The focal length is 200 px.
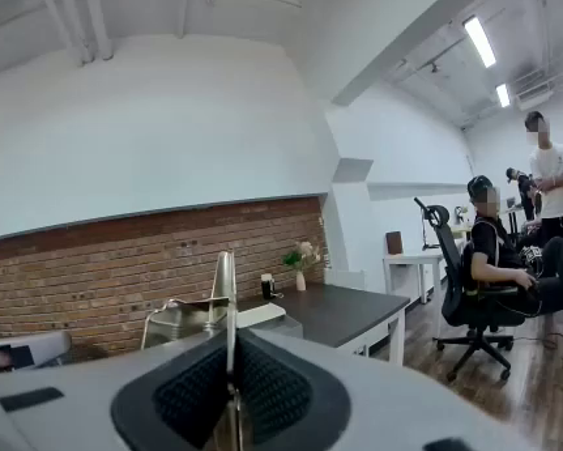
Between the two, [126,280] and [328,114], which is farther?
[328,114]

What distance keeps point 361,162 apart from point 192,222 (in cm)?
136.6

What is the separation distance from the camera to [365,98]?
2195 mm

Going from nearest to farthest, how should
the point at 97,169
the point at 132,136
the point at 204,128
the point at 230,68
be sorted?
the point at 97,169, the point at 132,136, the point at 204,128, the point at 230,68

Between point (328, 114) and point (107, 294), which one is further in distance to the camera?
point (328, 114)

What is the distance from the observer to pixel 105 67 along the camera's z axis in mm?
893

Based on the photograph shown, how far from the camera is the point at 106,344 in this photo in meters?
0.804

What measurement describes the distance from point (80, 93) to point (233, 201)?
4.706 feet

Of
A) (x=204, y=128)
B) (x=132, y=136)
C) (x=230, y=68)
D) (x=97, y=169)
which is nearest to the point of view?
(x=97, y=169)

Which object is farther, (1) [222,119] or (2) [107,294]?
(1) [222,119]

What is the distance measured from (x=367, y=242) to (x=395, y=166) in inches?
44.38

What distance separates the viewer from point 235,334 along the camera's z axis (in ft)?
0.310

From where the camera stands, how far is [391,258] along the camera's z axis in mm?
1909

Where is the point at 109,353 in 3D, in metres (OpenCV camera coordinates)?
(-1.049, 0.833, 0.799)

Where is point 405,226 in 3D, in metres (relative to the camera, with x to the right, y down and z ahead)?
(1.502, 0.008, 2.289)

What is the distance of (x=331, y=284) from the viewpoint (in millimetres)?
1389

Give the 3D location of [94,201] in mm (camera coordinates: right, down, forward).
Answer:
(-1060, -150, 812)

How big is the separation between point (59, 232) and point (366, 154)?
232.9cm

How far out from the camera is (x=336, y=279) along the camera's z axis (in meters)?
1.347

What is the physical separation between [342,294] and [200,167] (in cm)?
114.7

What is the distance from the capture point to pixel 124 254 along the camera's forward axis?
964mm

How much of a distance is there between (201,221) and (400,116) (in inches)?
118.71

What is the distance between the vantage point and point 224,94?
4.288 ft
